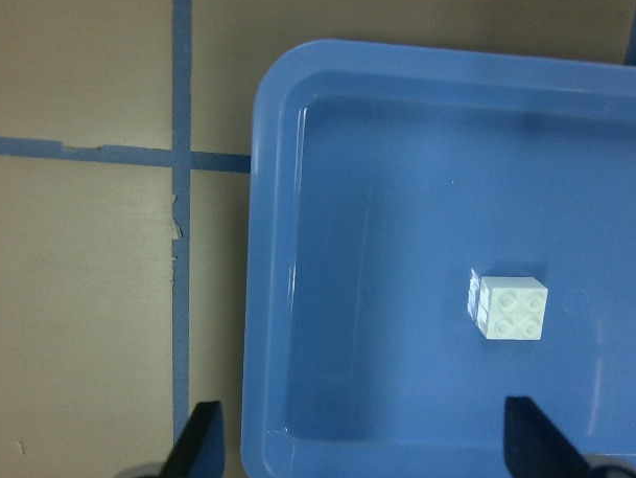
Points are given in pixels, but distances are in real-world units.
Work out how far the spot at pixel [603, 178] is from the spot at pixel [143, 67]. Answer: Straight line: 26.0 centimetres.
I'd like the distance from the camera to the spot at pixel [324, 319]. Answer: Approximately 29.3 centimetres.
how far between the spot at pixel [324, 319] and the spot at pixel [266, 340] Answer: That's roughly 4.3 centimetres.
